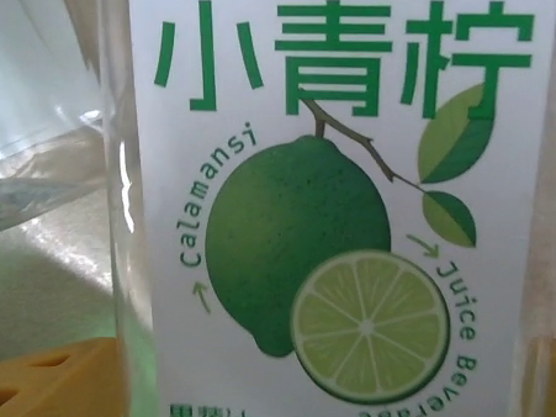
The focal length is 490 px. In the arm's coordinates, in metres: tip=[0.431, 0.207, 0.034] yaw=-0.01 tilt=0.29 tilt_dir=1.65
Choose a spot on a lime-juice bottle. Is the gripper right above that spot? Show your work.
Lime-juice bottle: pixel (347, 214)
Spot straight below the gripper: (322, 361)
Gap right in the picture ≈ 0.005 m
Gap up in the picture ≈ 0.034 m
Picture right, in the arm's axes = (cos(yaw), sin(yaw)) = (cos(-0.01), sin(-0.01)) = (1.000, -0.010)
Picture up, in the arm's axes = (-sin(yaw), cos(yaw)) = (0.010, 1.000)
Move = gap right × picture right + gap up × picture up = 0.005 × (1.000, -0.010) + 0.034 × (0.010, 1.000) = (0.005, 0.034) m
New position = tip + move = (0.431, 0.207) + (0.005, 0.034) = (0.436, 0.241) m
Distance to move = √(0.005² + 0.034²) = 0.034 m
Lined up (within 0.02 m)? 0.034 ≥ 0.02, so no
